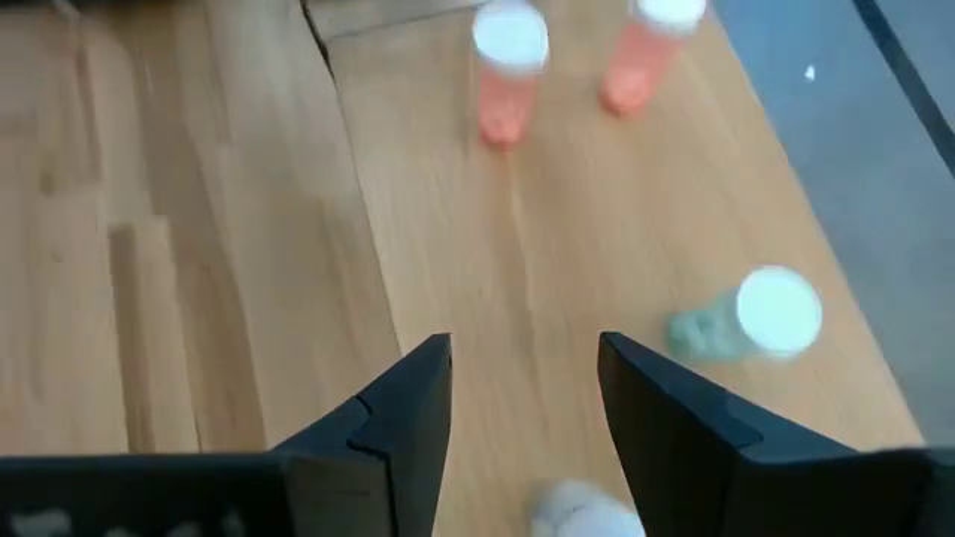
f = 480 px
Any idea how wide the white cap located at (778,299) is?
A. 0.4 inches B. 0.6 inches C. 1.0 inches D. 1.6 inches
C
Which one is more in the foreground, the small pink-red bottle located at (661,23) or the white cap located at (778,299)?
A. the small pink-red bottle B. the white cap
B
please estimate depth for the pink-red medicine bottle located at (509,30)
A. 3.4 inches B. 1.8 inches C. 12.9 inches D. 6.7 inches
D
